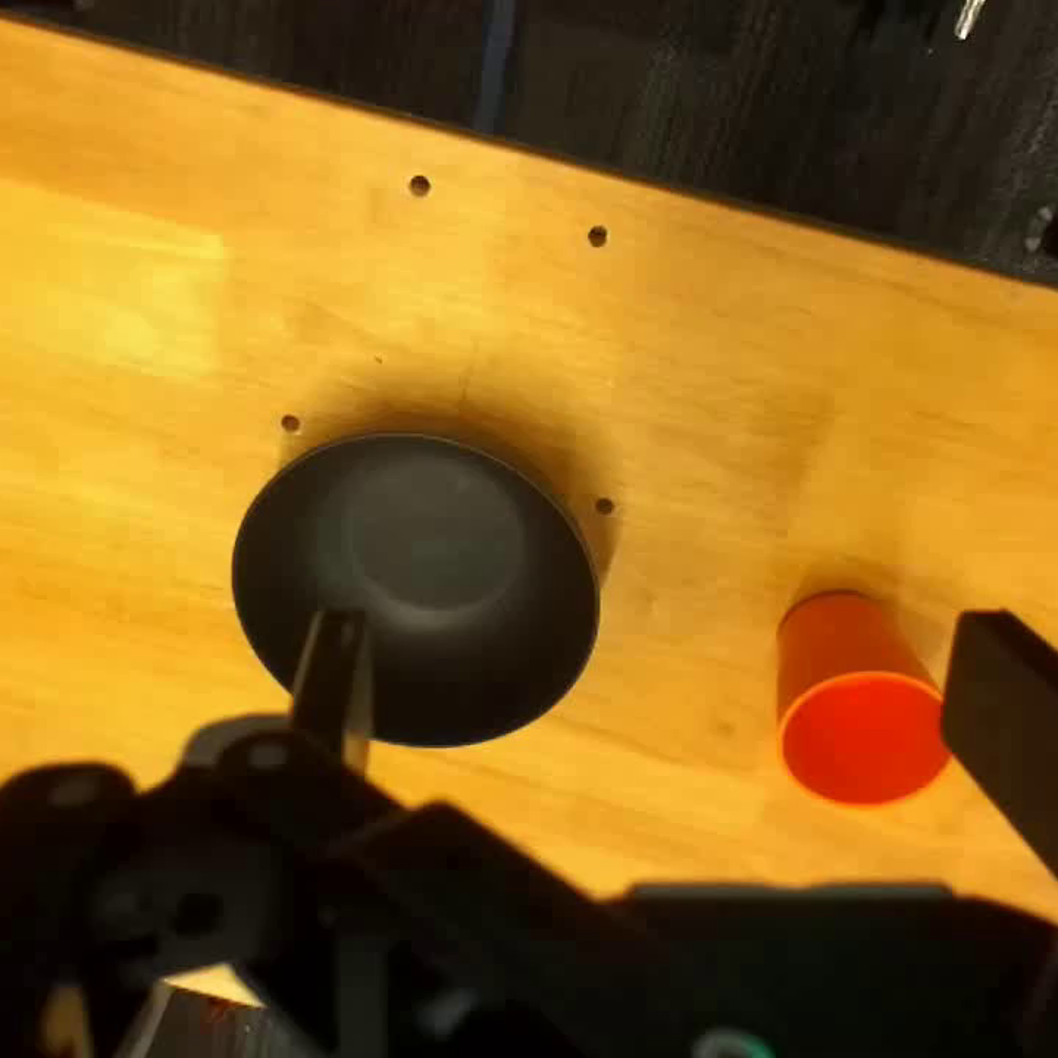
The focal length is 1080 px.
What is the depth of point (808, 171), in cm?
120.9
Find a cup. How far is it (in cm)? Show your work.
Pixel: (860, 700)
Edge pixels: (863, 595), (863, 804)
Size in pixels = 804 - 595 = 209 px
Actual size ≈ 9.9 cm
Depth = focal length * actual size / size in pixels = 1080 * 9.9 / 209 = 51.2 cm
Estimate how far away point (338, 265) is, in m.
0.493
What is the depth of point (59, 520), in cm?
58.5
